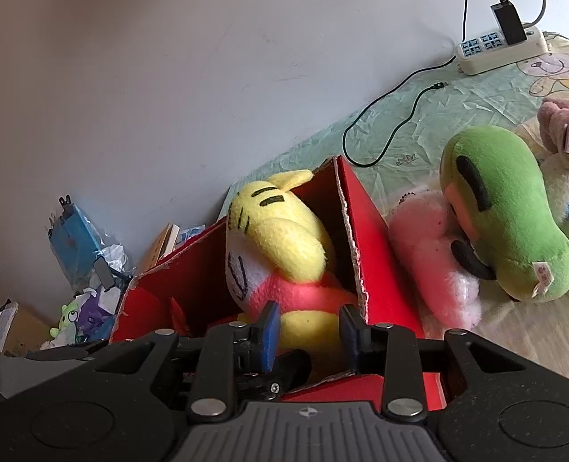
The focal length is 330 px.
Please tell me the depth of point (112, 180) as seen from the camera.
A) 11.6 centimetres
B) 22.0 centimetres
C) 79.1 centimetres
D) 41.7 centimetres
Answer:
C) 79.1 centimetres
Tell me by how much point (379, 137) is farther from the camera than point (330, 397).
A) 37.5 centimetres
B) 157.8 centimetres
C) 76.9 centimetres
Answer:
A) 37.5 centimetres
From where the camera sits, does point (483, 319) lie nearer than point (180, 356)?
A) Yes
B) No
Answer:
B) No
